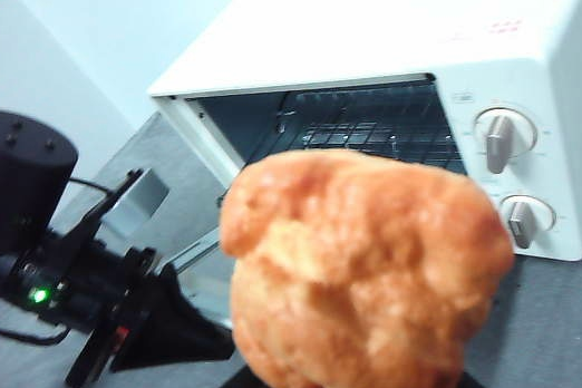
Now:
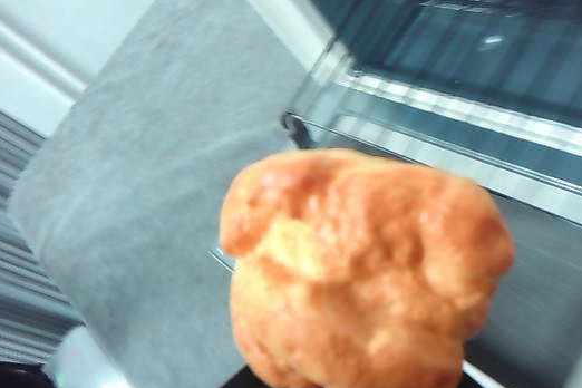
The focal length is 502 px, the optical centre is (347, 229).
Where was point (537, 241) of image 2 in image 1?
hidden
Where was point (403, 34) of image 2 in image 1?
hidden
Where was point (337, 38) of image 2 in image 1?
hidden
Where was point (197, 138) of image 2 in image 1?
hidden
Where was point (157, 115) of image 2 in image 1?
hidden
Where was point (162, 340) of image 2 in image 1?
out of view
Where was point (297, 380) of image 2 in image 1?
moved
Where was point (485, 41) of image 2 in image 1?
hidden
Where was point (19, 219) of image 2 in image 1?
out of view
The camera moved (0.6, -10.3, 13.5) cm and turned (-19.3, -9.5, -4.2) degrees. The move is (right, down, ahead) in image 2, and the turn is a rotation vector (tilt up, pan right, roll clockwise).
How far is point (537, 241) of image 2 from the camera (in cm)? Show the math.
Same point in image 1: hidden, so can't triangulate
Depth by eye ≈ 30.2 cm
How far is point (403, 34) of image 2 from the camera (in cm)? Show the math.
Same point in image 1: hidden, so can't triangulate
Depth by eye ≈ 40.0 cm
